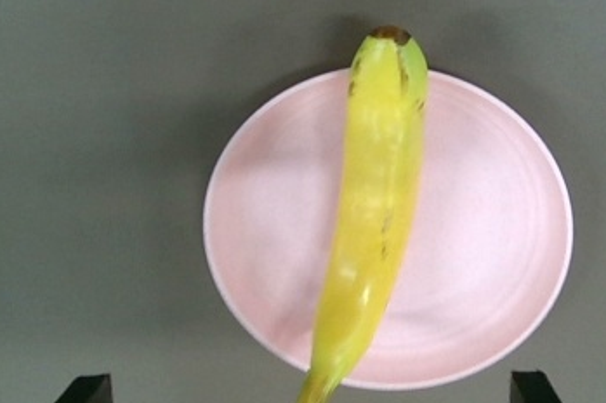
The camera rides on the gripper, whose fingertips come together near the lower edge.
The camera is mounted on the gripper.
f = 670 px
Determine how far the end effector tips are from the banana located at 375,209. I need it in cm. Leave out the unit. 15.3
